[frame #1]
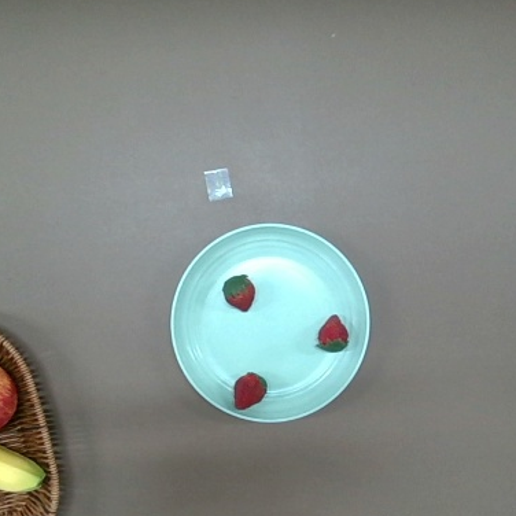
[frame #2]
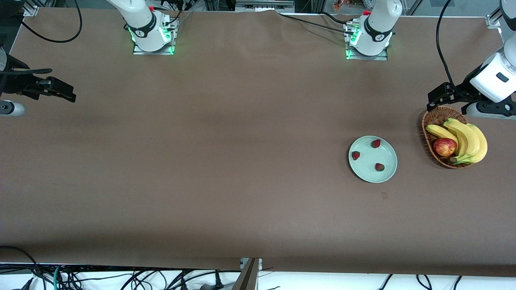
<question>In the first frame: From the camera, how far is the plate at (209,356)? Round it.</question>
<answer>55cm.</answer>
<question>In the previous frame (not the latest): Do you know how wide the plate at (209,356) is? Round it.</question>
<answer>20cm.</answer>
